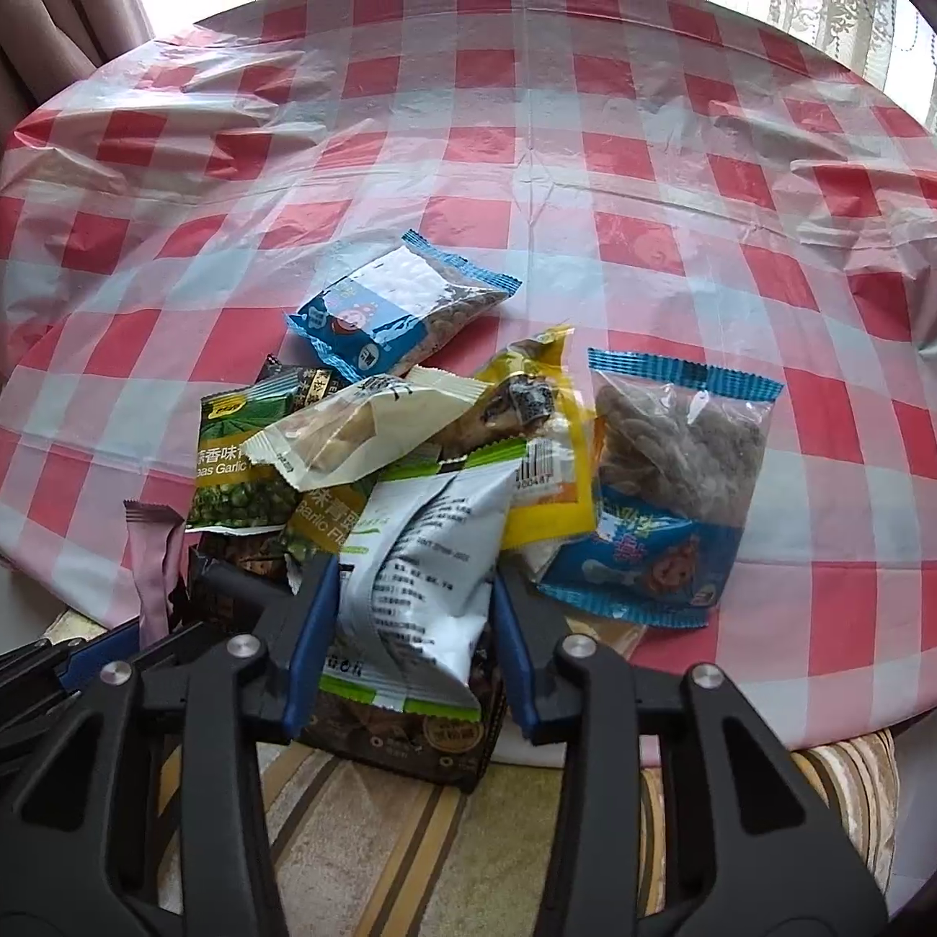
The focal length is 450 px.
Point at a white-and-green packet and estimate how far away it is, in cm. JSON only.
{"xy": [422, 569], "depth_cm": 10.0}
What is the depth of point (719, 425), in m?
0.130
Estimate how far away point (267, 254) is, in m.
0.269
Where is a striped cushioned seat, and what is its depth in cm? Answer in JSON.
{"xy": [406, 828], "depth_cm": 9.9}
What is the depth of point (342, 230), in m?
0.265
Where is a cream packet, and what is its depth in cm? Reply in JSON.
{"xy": [363, 426], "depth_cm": 14.1}
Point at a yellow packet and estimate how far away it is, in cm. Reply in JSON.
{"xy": [551, 475], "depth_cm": 11.2}
